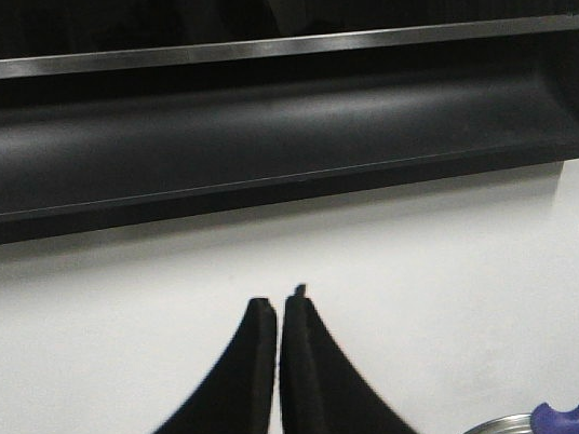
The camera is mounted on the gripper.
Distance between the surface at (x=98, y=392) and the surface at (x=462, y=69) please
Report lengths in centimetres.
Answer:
Close to 45.2 cm.
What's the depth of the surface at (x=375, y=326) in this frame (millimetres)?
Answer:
It's 551 mm away.
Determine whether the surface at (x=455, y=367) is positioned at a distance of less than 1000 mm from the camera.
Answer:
Yes.
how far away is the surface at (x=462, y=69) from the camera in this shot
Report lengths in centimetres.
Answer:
Somewhere near 51.7 cm.
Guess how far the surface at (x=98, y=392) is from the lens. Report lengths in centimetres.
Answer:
It's about 48.3 cm away.
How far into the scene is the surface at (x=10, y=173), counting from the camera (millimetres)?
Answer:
The camera is 398 mm from the surface at (x=10, y=173).
